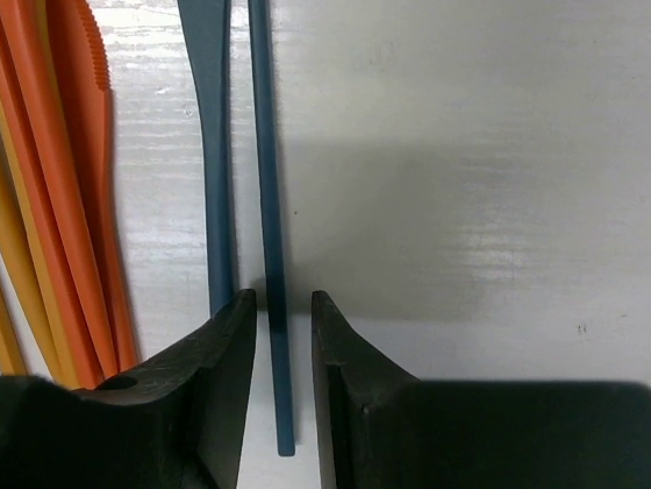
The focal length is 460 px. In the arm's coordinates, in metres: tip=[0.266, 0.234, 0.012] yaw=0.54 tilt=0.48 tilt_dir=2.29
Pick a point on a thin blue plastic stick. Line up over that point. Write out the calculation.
Thin blue plastic stick: at (259, 21)
Going straight down, the gripper lands at: (281, 300)
Offset right in the picture: about -0.004 m
Offset up in the picture: about 0.083 m
Picture right, in the arm's axes = (cos(yaw), sin(yaw)) = (cos(0.54), sin(0.54)) = (0.858, 0.514)
Picture up, in the arm's axes = (-sin(yaw), cos(yaw)) = (-0.514, 0.858)
Move = offset right * picture right + offset up * picture up = -0.004 * (0.858, 0.514) + 0.083 * (-0.514, 0.858) = (-0.046, 0.069) m
New position = tip + move = (0.266, 0.234) + (-0.046, 0.069) = (0.220, 0.303) m
Length of the move = sqrt((-0.046)^2 + 0.069^2) = 0.083 m
Lined up before moving (within 0.02 m)? 0.083 >= 0.02, so no
